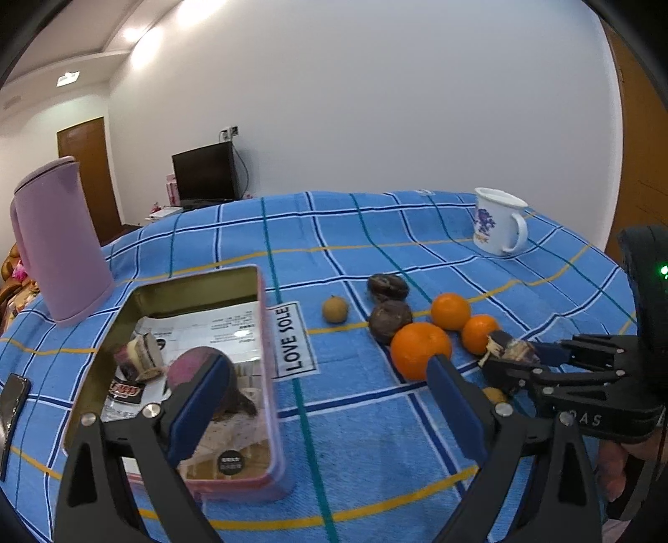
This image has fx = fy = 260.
From where the picture was taken, pixel <449, 399> is about 3.2 inches away.
The camera sees pixel <330, 93> at a depth of 44.3 inches.
Pixel <355, 232> lies at a distance from pixel <449, 399> of about 13.2 inches.
The nearer to the camera, of pixel <413, 440> and pixel <415, 345>, is pixel <413, 440>.
